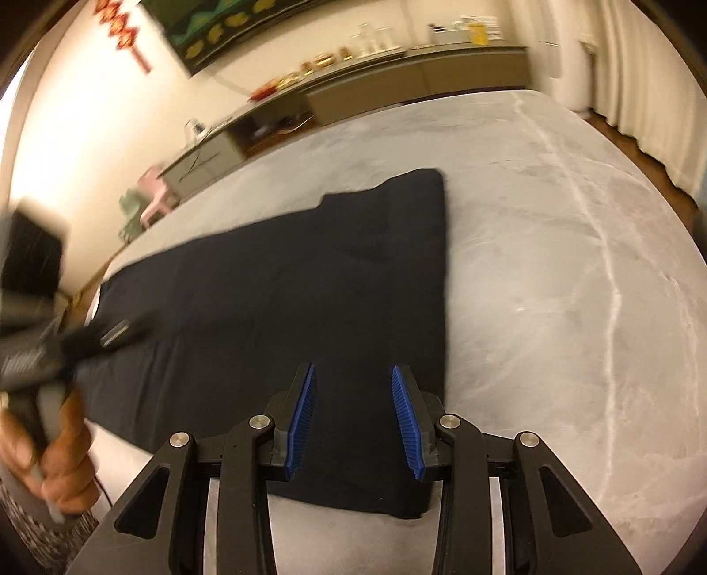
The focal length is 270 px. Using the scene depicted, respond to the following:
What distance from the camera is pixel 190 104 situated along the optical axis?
1.30 m

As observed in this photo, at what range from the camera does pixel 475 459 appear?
60 millimetres

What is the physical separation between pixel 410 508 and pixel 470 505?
124mm

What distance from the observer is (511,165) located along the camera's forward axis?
0.25 meters

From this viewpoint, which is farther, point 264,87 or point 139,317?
point 264,87

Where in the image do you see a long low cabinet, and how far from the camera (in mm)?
[397, 89], 1078 mm

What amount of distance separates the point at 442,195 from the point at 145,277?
1.822 feet

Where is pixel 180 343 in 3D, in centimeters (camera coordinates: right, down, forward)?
(-21.9, 5.5, 29.6)

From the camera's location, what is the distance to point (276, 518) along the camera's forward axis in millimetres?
162

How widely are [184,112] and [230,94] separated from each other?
15.52 inches

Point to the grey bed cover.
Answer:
[552,265]

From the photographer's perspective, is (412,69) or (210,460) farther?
(412,69)

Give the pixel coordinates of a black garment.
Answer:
[309,283]

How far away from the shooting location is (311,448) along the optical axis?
7.04 inches

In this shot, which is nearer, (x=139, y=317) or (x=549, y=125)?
(x=549, y=125)

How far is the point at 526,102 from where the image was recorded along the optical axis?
31.1cm

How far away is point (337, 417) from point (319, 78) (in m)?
1.52

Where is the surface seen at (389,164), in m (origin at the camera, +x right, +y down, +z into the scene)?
(0.048, -0.177, 0.325)

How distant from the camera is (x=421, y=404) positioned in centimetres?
9.0

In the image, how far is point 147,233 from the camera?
0.60 metres
